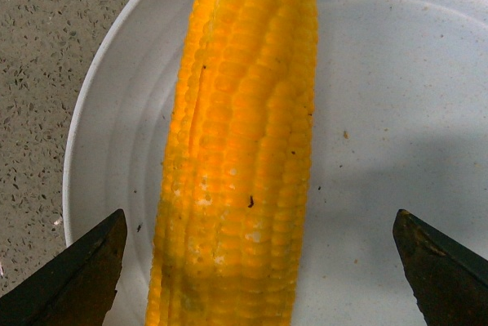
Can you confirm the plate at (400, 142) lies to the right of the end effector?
yes
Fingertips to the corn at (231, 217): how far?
~1.4 centimeters
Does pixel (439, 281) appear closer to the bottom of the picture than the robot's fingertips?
yes
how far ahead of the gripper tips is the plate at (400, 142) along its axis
~3.3 centimeters
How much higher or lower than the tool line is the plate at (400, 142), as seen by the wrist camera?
up 0.8 centimeters
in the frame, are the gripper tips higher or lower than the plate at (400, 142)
lower
